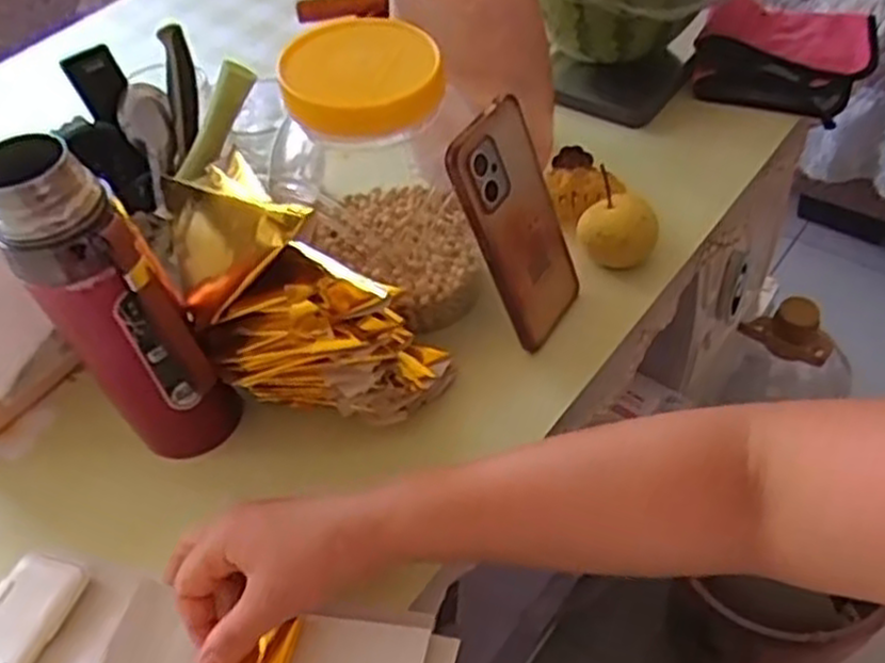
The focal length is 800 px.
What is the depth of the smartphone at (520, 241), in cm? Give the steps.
Opposite edges: (476, 117), (551, 335)
Real size across the line of sight ≈ 15.7 cm
Size in pixels = √((551 - 476)² + (335 - 117)²) = 231 px
Distance from the camera = focal length × real size / size in pixels = 800 × 15.7 / 231 = 54.4 cm
